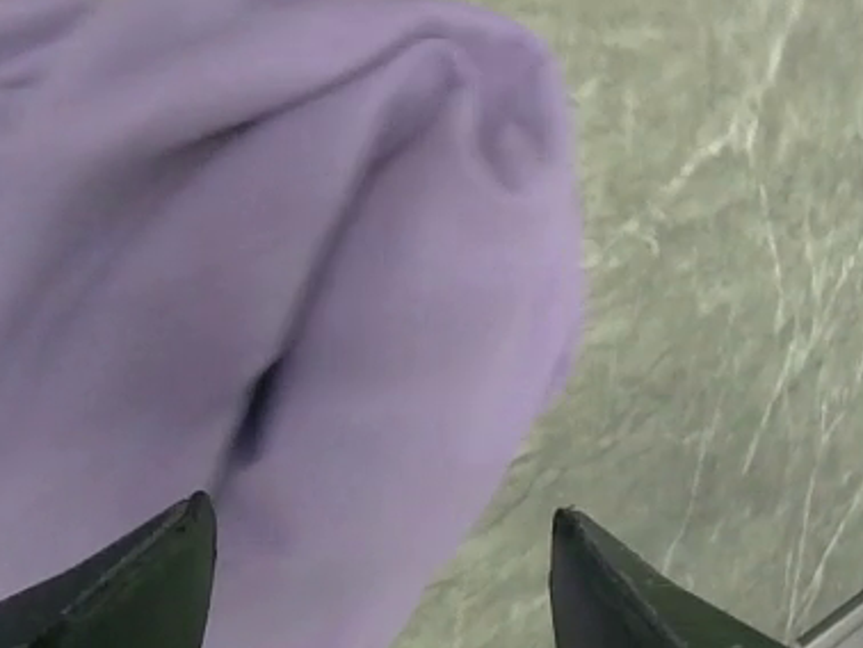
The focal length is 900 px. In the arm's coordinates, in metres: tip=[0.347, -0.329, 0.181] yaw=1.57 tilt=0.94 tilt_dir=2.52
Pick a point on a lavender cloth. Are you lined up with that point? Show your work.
Lavender cloth: pixel (17, 231)
Spot straight below the gripper: (164, 441)
Gap right in the image ~ -0.026 m
Gap up in the image ~ 0.051 m
Image right, in the arm's axes = (cos(yaw), sin(yaw)) = (cos(1.57), sin(1.57)) = (0.001, 1.000)
Image up, in the arm's axes = (-sin(yaw), cos(yaw)) = (-1.000, 0.001)
Move = gap right * image right + gap up * image up = -0.026 * (0.001, 1.000) + 0.051 * (-1.000, 0.001) = (-0.051, -0.026) m
New position = tip + move = (0.347, -0.329) + (-0.051, -0.026) = (0.296, -0.355) m
Length of the move = sqrt((-0.051)**2 + (-0.026)**2) = 0.057 m
Lined up (within 0.02 m)? 0.057 >= 0.02, so no
